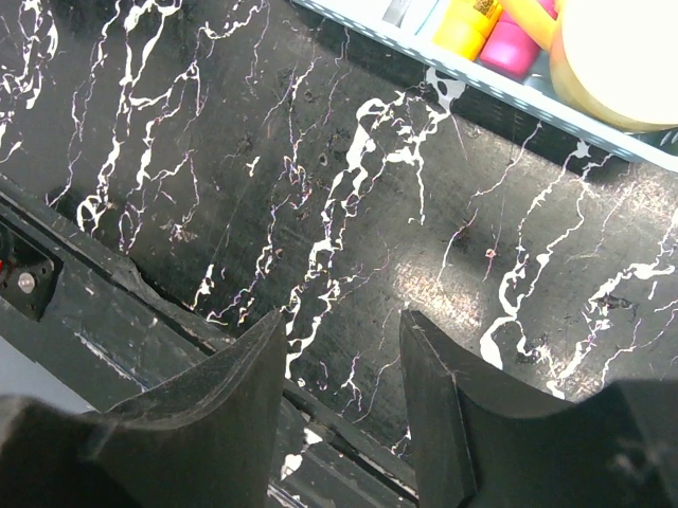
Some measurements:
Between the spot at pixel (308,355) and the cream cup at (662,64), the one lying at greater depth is the spot at pixel (308,355).
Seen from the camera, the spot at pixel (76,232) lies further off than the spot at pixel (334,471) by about 6.3 centimeters.
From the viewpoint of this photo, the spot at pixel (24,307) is 44.9 centimeters away.
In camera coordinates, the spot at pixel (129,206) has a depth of 39.4 centimeters.
